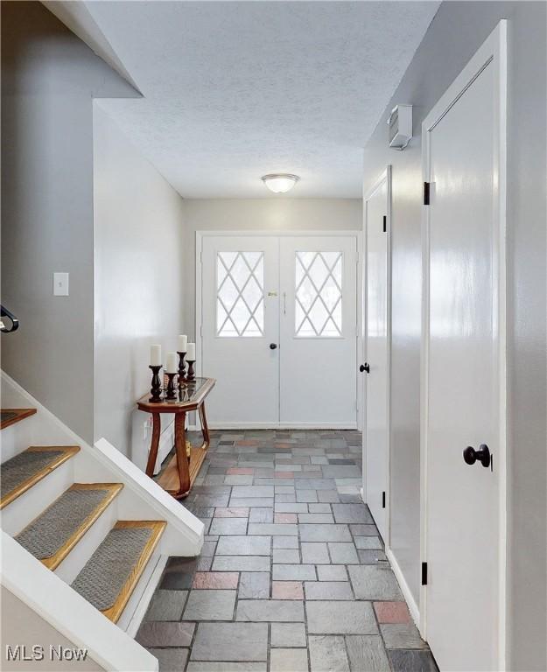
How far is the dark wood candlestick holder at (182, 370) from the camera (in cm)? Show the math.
Edges: (181, 351), (180, 388)
True size ≈ 29.5 cm
Size in the image = √((181 - 180)² + (388 - 351)²) = 37 px
Focal length ≈ 510 px
Depth = focal length · true size / size in the image = 510 · 29.5 / 37 = 406.6 cm
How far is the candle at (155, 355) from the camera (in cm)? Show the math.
Edges: (155, 344), (155, 366)
True size ≈ 14.6 cm
Size in the image = 366 - 344 = 22 px
Depth = focal length · true size / size in the image = 510 · 14.6 / 22 = 338.5 cm
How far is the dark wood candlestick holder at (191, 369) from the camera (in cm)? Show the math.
Edges: (191, 360), (191, 381)
True size ≈ 18.0 cm
Size in the image = 381 - 360 = 21 px
Depth = focal length · true size / size in the image = 510 · 18.0 / 21 = 437.1 cm
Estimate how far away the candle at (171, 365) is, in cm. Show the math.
Edges: (171, 352), (171, 375)
True size ≈ 15.8 cm
Size in the image = 375 - 352 = 23 px
Depth = focal length · true size / size in the image = 510 · 15.8 / 23 = 350.3 cm
